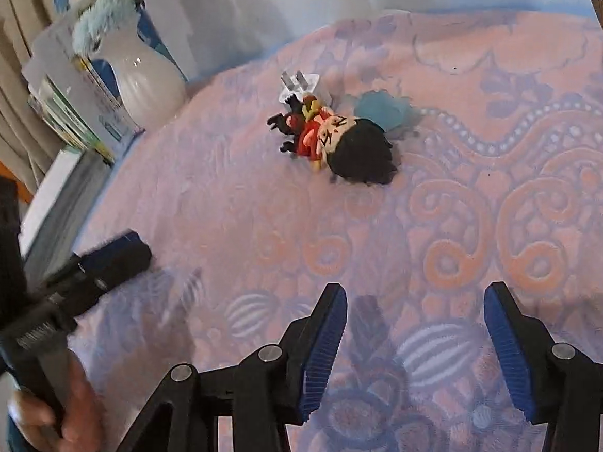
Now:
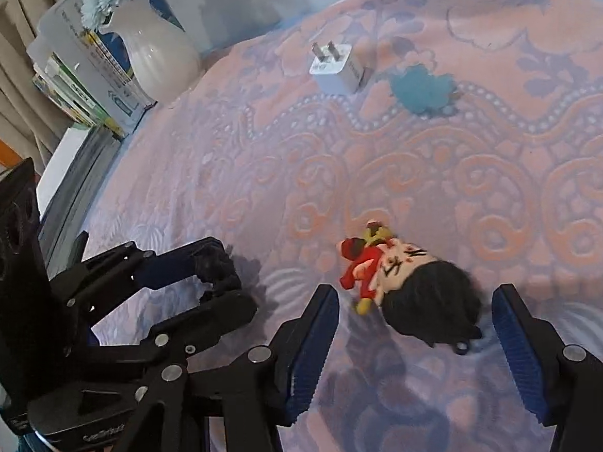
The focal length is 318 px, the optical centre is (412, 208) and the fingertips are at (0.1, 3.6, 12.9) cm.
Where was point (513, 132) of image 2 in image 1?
[471, 155]
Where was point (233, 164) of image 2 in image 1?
[209, 193]
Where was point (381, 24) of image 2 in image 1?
[350, 52]
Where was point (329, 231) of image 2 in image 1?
[290, 258]
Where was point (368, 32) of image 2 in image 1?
[337, 61]
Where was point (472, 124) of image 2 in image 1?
[431, 150]
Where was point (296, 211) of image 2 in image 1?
[261, 238]
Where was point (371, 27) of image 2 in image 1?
[341, 56]
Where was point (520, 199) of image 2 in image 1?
[475, 223]
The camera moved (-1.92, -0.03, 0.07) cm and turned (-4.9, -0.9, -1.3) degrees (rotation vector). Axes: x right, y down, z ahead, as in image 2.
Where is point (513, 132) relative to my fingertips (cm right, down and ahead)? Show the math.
In image 1: (471, 155)
Lens distortion: too large to triangulate
Estimated depth ≈ 16.1 cm
Right of the camera ≈ 5.4 cm
Down from the camera ≈ -4.1 cm
Offset = (right, down, depth) − fingertips = (5.4, -4.1, 16.1) − (0.1, 3.6, 12.9) = (5.3, -7.7, 3.2) cm
Between the fingers? no
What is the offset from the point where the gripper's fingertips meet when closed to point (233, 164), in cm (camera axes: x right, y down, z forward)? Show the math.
In image 1: (209, 193)
Lens distortion: too large to triangulate
Estimated depth ≈ 20.7 cm
Right of the camera ≈ -13.2 cm
Down from the camera ≈ -3.2 cm
Offset = (right, down, depth) − fingertips = (-13.2, -3.2, 20.7) − (0.1, 3.6, 12.9) = (-13.3, -6.8, 7.8) cm
Between the fingers? no
